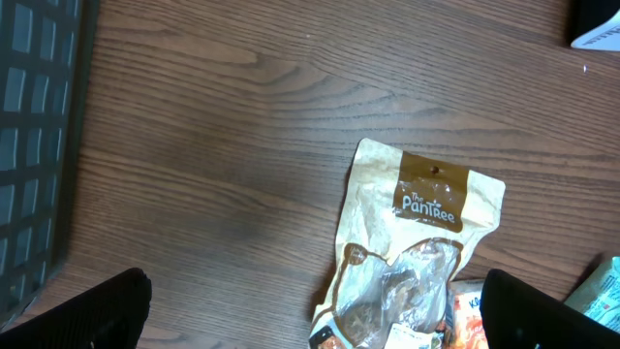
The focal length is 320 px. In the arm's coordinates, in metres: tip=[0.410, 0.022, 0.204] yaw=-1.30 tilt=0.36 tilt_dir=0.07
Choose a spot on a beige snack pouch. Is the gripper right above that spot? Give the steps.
Beige snack pouch: at (422, 207)
Spot straight below the gripper: (293, 188)
Gap right in the picture: about 0.118 m
Gap up in the picture: about -0.015 m
Picture right, in the arm's axes = (cos(yaw), sin(yaw)) = (cos(-1.30), sin(-1.30)) = (0.267, -0.964)
Picture up, in the arm's axes = (-sin(yaw), cos(yaw)) = (0.964, 0.267)
Move = gap right * picture right + gap up * picture up = 0.118 * (0.267, -0.964) + (-0.015) * (0.964, 0.267) = (0.017, -0.118) m
Goal = tip + move = (0.410, 0.022) + (0.017, -0.118) = (0.427, -0.096) m
Distance to move = sqrt(0.017^2 + (-0.118)^2) = 0.119 m
Lined up (within 0.02 m)? 0.119 >= 0.02, so no
